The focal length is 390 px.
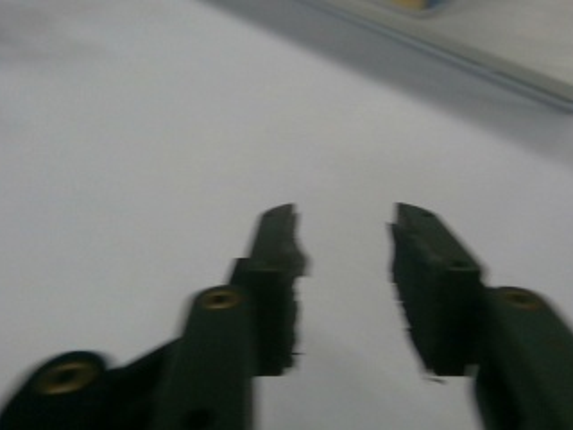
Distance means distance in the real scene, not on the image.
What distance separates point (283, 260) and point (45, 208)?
0.186 metres

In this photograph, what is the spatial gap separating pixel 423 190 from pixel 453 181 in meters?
0.017

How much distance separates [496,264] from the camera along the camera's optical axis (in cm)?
16.8

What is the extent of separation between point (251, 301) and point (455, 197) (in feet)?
0.488

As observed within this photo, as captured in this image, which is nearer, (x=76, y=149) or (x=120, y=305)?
(x=120, y=305)

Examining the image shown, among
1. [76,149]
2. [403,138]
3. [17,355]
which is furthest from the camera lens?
[76,149]

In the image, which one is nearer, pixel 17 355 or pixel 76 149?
pixel 17 355

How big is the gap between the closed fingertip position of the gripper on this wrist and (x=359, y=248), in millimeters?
73

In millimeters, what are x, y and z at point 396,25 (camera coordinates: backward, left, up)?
(-259, -75, 129)

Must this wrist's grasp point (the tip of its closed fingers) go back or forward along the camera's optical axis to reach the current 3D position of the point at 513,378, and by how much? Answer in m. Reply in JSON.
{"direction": "back", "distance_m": 0.057}

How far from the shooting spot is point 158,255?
19.3 cm

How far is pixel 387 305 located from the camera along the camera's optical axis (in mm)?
165

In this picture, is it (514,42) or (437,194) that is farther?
(514,42)

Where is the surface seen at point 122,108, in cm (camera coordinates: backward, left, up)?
(-25.6, 10.4, 6.8)

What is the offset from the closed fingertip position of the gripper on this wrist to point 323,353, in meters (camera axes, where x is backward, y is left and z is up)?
(-0.046, 0.001, -0.050)

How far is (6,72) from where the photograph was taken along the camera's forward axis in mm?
289

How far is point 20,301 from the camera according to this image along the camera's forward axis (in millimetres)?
187

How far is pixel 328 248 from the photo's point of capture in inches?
7.21

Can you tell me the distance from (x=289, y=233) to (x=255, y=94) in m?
0.177

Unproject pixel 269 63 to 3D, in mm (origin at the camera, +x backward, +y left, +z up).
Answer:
(-266, 11, 103)

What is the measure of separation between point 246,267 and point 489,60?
0.738ft

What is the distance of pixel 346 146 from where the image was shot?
0.712 ft

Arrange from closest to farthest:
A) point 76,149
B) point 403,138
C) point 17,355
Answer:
point 17,355, point 403,138, point 76,149

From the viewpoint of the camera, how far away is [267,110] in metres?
0.240

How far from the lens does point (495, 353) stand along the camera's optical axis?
0.062 metres

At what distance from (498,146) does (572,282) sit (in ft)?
0.265

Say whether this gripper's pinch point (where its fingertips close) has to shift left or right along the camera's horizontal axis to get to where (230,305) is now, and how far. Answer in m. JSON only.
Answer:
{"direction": "left", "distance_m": 0.027}
